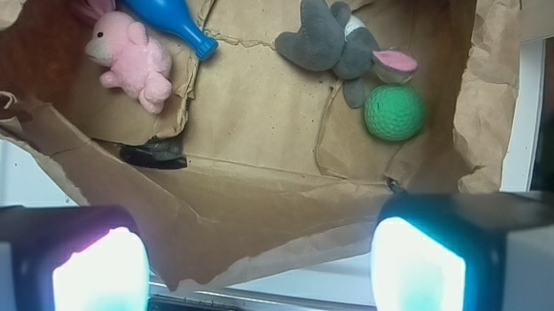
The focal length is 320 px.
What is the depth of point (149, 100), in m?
0.211
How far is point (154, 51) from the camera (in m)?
0.216
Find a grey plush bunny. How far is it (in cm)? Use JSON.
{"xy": [334, 48], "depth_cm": 19.6}
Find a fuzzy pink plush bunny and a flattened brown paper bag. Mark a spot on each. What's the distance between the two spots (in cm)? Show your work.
Fuzzy pink plush bunny: pixel (129, 52), depth ≈ 21.6 cm
Flattened brown paper bag: pixel (244, 186), depth ≈ 23.1 cm
Difference in the image plane ≈ 12.4 cm
Depth difference = 23.1 - 21.6 = 1.5 cm
Straight-line distance = √(difference in the image plane² + depth difference²) = √(12.4² + 1.5²) = 12.5 cm
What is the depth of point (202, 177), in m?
0.240
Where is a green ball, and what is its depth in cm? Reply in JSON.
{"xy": [394, 113], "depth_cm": 21.2}
